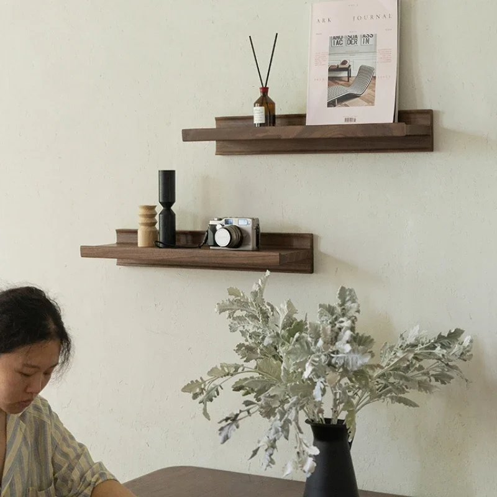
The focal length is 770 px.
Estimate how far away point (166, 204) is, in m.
2.121
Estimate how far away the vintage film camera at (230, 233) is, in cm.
202.3
